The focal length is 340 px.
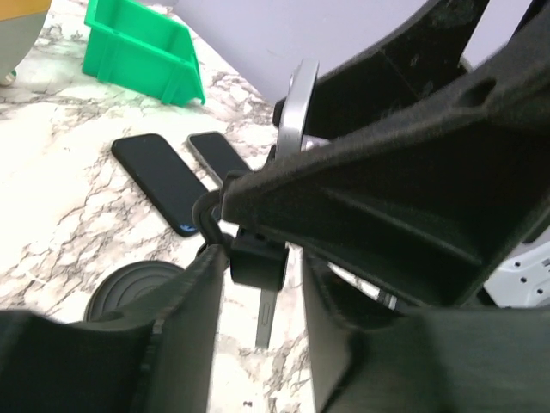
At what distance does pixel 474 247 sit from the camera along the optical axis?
0.302 ft

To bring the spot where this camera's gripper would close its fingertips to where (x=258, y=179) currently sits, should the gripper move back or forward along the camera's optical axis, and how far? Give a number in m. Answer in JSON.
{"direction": "back", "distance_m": 0.041}

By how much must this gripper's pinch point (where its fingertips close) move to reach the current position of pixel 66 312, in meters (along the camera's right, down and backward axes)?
(-0.168, 0.065, -0.126)

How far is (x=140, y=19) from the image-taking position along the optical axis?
1.691ft

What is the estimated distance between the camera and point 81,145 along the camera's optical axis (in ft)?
1.267

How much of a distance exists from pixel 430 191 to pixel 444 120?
22 mm

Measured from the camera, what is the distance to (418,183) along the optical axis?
91mm

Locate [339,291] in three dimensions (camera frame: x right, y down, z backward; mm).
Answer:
(17, 22, -92)

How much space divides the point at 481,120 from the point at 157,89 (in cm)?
51.5

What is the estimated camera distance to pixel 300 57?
703mm

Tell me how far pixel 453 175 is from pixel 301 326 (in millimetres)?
352

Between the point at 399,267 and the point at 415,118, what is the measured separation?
0.048 meters

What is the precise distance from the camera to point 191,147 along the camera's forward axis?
490 mm

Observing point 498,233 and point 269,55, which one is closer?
point 498,233

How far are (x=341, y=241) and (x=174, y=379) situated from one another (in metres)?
0.062

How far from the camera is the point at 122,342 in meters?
0.050

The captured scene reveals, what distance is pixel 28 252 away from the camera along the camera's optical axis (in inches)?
11.27

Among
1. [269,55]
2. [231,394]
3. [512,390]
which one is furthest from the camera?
[269,55]

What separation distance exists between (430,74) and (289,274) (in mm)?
333

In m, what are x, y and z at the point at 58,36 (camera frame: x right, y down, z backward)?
(-0.317, -0.252, -0.481)

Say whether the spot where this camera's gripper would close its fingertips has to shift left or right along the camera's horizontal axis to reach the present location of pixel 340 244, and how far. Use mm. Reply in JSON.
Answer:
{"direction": "right", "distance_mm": 27}

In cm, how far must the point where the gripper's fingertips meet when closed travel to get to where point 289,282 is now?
29.9

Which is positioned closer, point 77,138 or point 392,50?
point 392,50

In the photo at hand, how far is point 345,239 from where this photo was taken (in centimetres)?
10.8

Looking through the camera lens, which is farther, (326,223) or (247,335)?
(247,335)

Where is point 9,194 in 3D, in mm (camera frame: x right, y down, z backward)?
(-247, -15, -306)

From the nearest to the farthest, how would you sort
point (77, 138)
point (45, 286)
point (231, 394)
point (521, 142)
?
point (521, 142), point (45, 286), point (231, 394), point (77, 138)
